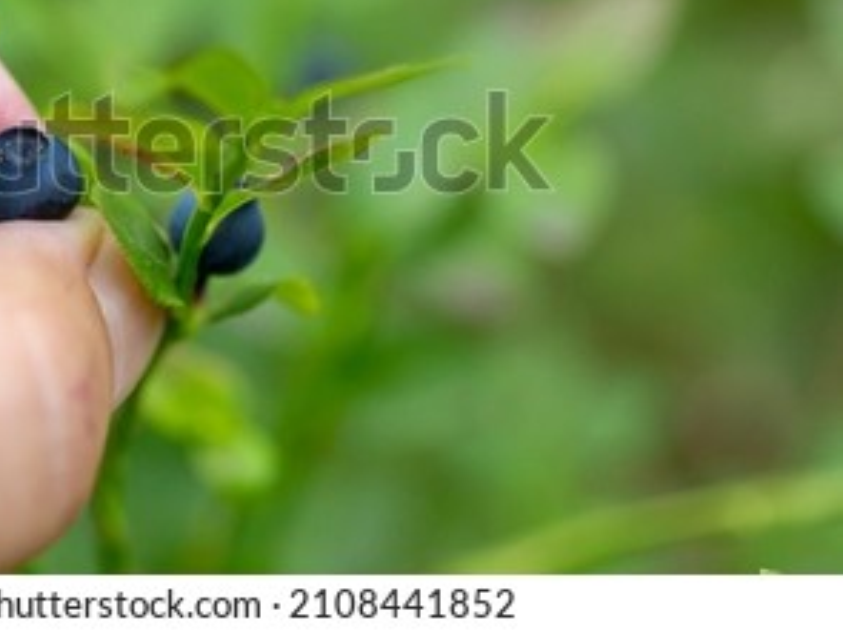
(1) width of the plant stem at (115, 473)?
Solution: Approximately 0.2 centimeters
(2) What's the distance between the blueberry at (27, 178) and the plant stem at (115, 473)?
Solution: Approximately 2.8 centimeters
